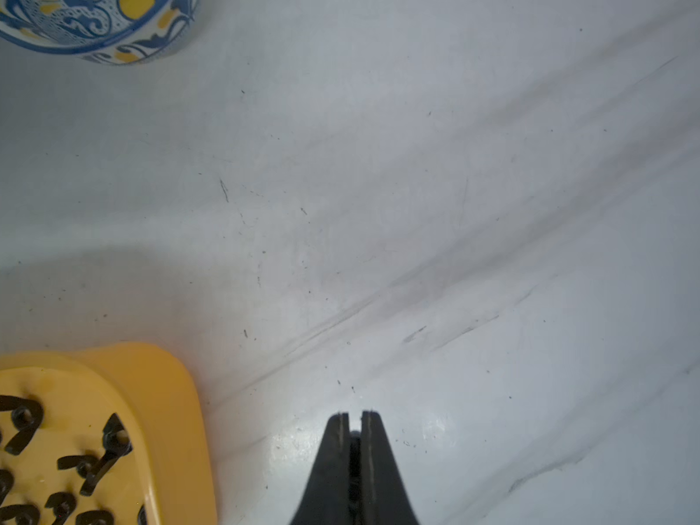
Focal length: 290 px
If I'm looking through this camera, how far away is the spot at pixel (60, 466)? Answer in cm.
Roughly 18.0 cm.
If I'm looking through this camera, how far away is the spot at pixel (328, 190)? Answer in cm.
Roughly 18.5 cm.
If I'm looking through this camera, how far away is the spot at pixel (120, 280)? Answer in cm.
Roughly 19.0 cm.
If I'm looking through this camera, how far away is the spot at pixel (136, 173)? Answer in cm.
Roughly 19.0 cm.
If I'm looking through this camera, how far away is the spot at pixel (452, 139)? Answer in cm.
Roughly 18.1 cm.
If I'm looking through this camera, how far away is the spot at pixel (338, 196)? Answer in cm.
Roughly 18.4 cm.
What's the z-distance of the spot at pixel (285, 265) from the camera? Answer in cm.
Roughly 18.6 cm.
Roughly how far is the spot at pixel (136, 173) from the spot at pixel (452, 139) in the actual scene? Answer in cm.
Roughly 20.0 cm.
